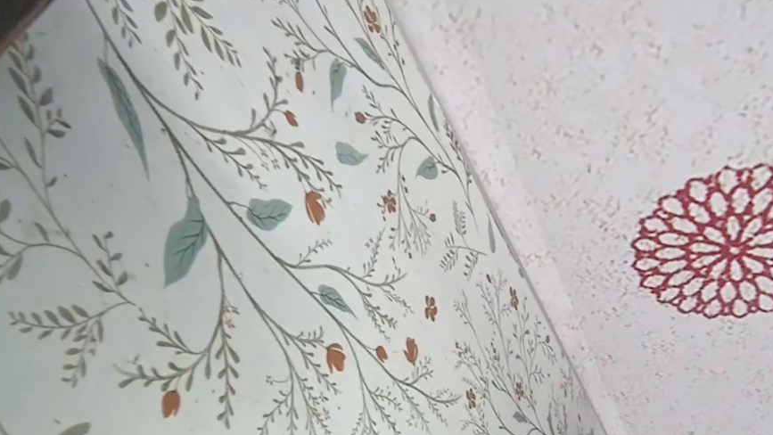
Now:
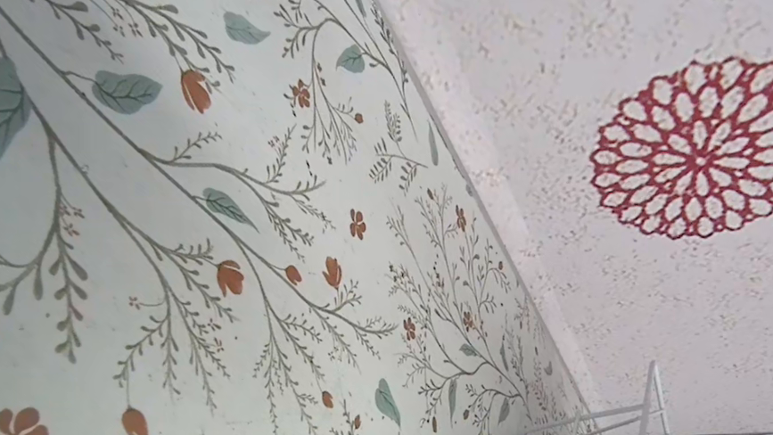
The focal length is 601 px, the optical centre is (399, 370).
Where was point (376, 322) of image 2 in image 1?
[444, 393]
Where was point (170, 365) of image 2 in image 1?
[292, 431]
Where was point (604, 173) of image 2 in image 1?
[644, 258]
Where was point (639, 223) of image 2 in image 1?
[677, 303]
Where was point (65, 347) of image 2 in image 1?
[223, 416]
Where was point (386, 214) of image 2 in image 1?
[453, 298]
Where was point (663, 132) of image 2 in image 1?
[699, 225]
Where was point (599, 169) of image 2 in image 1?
[640, 255]
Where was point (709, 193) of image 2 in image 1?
[743, 279]
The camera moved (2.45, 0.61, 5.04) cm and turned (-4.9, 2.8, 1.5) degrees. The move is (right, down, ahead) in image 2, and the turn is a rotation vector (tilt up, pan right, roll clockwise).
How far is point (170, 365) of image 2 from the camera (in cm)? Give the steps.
Same point in image 1: (292, 431)
Lens distortion: small
With the camera's turn undone = (292, 431) rotated by (4.9, -2.8, -1.5) degrees = (263, 383)
Disparity in x = 263 - 170 = 93 px
Pixels from centre = 263 - 399 = -136 px
Depth = (focal length * move right - pixels from centre * move ahead) / disparity = (601 * 2.45 - (-136) * 5.04) / 93 = (1472.45 - (-685.44)) / 93 = 2157.89 / 93 = 23.2 cm
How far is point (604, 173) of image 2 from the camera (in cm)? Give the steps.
Same point in image 1: (644, 258)
Lens distortion: small, but non-square pixels can throw off triangulation
Depth ≈ 52.2 cm
